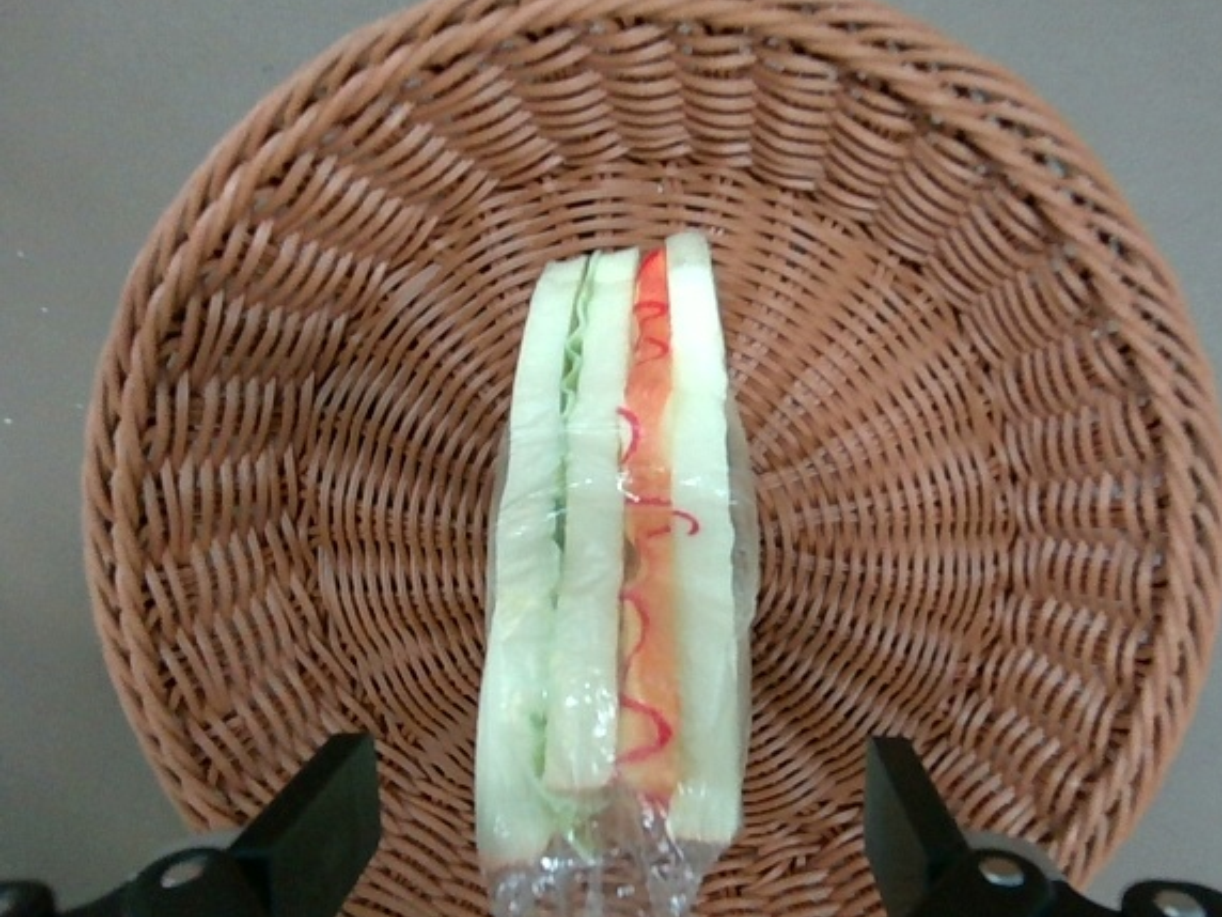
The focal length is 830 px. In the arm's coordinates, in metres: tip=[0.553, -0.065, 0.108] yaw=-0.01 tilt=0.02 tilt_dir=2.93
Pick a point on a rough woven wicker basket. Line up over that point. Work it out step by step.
Rough woven wicker basket: pixel (970, 375)
Where the gripper would land: (628, 749)
Gap right in the image ≈ 0.094 m
Gap up in the image ≈ 0.070 m
Image right, in the arm's axes = (cos(yaw), sin(yaw)) = (cos(-0.01), sin(-0.01)) = (1.000, -0.010)
Image up, in the arm's axes = (-sin(yaw), cos(yaw)) = (0.010, 1.000)
Move = gap right × image right + gap up × image up = 0.094 × (1.000, -0.010) + 0.070 × (0.010, 1.000) = (0.095, 0.069) m
New position = tip + move = (0.553, -0.065) + (0.095, 0.069) = (0.648, 0.004) m
Length of the move = √(0.095² + 0.069²) = 0.117 m
Lined up before the move (within 0.02 m)? 0.117 ≥ 0.02, so no
